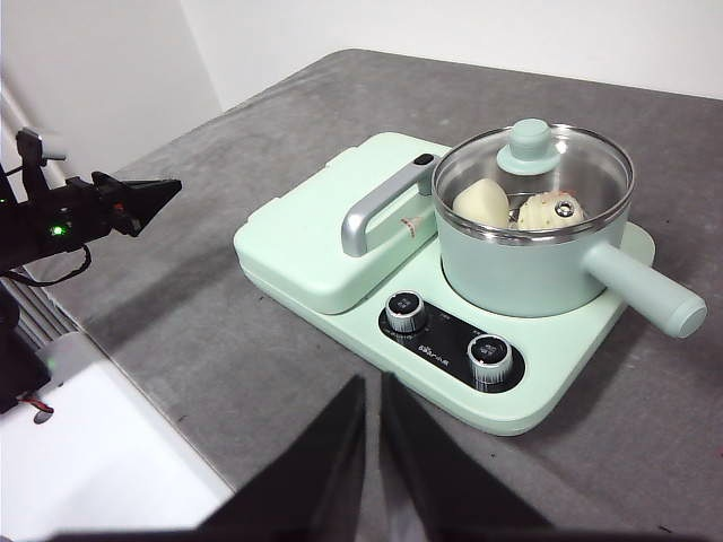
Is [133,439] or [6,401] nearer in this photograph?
[133,439]

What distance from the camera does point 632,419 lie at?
401 millimetres

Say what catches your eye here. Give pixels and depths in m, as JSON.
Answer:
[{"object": "steamer", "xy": [531, 264], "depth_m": 0.383}, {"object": "green knob", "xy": [531, 141], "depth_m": 0.389}]

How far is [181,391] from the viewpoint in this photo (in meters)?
0.504

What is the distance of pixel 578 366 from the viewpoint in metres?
0.393

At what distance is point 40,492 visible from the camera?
1.470 feet

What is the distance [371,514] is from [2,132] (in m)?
1.405

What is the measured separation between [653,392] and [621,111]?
473 mm

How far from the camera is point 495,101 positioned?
828 mm

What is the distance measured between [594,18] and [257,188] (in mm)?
566

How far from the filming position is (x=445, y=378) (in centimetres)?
39.4

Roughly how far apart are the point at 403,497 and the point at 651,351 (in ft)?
1.399

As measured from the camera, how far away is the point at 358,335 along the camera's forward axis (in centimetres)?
44.3

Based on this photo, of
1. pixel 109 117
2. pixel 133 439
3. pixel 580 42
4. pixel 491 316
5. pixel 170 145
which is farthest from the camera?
pixel 109 117

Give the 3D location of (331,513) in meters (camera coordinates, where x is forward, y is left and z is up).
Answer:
(0.077, 0.006, -0.037)

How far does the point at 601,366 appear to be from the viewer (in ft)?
1.444

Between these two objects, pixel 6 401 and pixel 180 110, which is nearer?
pixel 6 401

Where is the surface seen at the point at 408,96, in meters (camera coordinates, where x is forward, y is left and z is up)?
(0.902, -0.067, 0.306)
